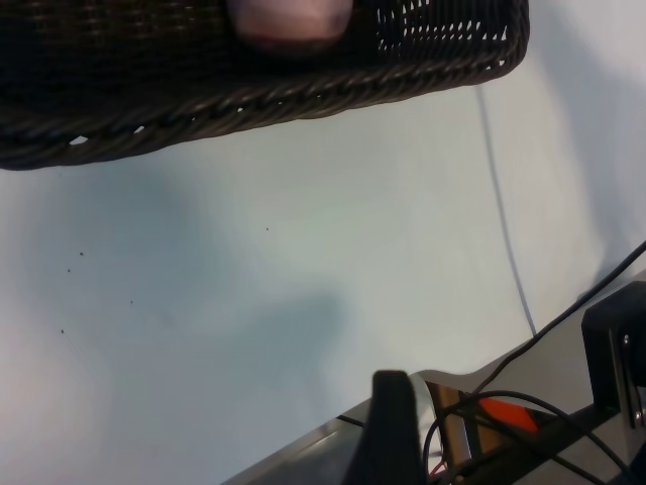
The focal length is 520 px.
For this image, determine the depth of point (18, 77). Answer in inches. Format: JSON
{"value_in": 8.7}
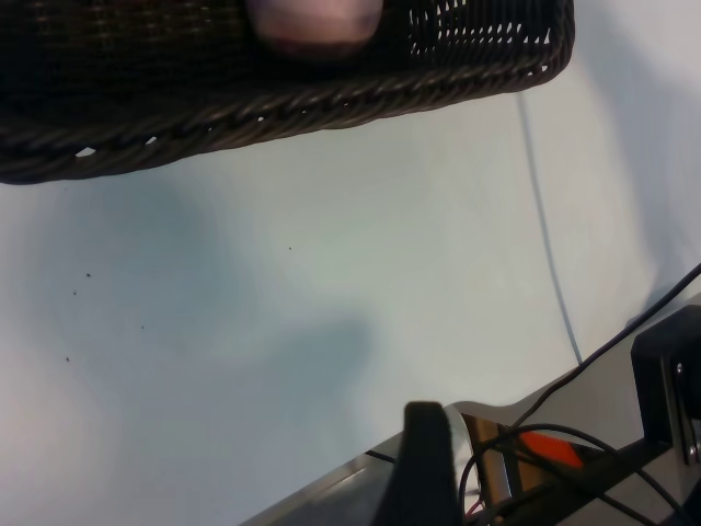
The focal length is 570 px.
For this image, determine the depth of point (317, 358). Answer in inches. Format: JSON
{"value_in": 12.2}
